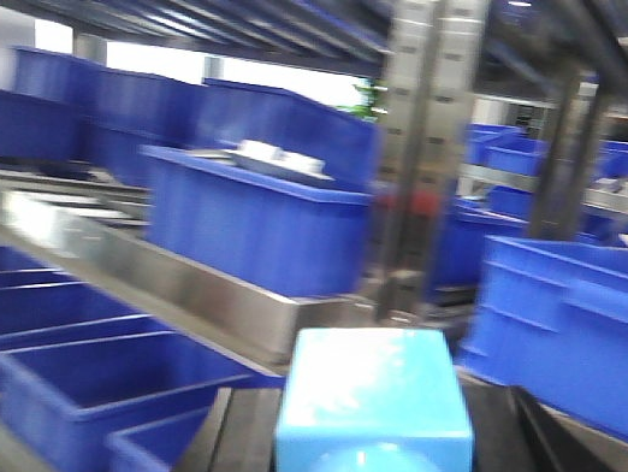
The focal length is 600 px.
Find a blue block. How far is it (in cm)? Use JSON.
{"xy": [374, 420], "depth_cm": 9.6}
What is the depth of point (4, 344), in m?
1.451
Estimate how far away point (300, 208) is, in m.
0.804
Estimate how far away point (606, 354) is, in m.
0.615
